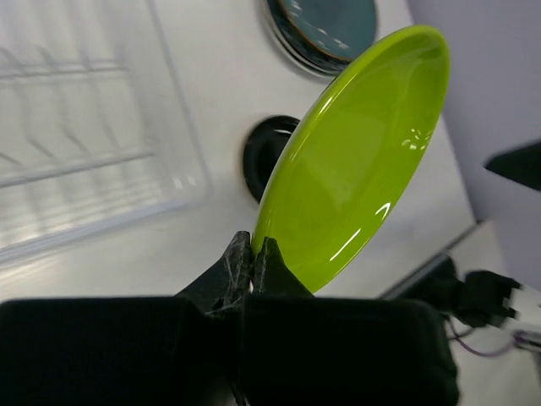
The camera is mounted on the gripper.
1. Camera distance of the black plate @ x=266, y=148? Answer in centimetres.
Approx. 46.9cm
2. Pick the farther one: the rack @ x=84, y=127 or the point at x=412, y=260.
The point at x=412, y=260
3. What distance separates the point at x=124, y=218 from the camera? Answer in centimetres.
Approx. 38.2cm
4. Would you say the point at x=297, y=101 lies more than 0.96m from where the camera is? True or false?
False
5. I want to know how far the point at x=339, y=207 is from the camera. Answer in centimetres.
Approx. 20.9cm
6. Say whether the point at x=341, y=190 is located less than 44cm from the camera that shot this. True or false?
True
